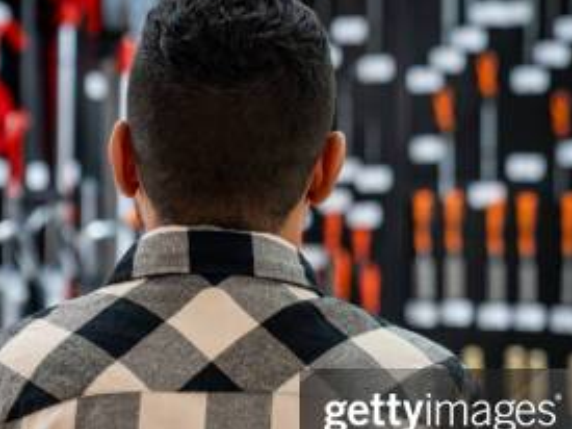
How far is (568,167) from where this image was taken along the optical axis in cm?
443

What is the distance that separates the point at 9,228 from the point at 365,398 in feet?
8.04

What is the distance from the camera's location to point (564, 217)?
442cm

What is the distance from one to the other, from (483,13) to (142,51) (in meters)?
3.37

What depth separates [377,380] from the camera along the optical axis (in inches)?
49.0

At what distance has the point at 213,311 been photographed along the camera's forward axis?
1.25m

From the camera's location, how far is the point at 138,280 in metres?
1.27

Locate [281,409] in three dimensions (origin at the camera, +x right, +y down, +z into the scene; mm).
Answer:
(-4, 190, 1220)

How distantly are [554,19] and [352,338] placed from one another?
3417mm

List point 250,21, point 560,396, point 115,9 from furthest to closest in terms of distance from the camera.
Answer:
point 115,9
point 560,396
point 250,21

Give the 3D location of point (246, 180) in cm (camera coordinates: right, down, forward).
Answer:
(-4, -3, 128)

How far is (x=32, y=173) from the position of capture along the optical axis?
3.82m

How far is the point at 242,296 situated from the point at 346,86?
11.2 feet

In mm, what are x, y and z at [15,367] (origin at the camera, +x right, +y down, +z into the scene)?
(-270, 152, 1232)

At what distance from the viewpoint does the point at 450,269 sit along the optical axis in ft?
14.8

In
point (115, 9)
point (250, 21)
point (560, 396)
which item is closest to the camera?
point (250, 21)

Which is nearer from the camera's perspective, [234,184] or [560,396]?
[234,184]

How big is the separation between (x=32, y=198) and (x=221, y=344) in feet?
8.71

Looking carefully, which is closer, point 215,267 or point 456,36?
point 215,267

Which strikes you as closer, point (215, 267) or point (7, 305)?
point (215, 267)

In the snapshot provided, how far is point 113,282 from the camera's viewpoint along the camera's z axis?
1288 mm

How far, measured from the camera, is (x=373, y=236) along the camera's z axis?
4.58 metres

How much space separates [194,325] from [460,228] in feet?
10.9
